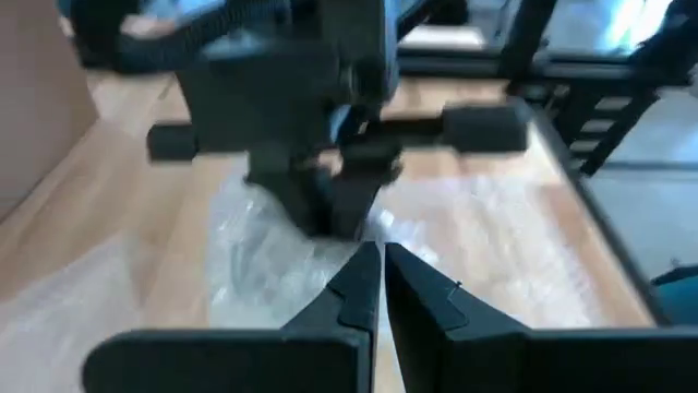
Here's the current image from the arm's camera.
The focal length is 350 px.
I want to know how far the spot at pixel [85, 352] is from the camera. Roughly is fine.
25 cm

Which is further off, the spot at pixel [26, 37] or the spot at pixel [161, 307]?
the spot at pixel [26, 37]

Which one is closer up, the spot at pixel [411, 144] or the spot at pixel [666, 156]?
the spot at pixel [411, 144]

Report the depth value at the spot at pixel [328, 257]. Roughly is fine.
20 cm

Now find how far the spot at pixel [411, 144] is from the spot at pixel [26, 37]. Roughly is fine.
38 cm

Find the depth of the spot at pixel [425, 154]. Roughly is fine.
41 cm

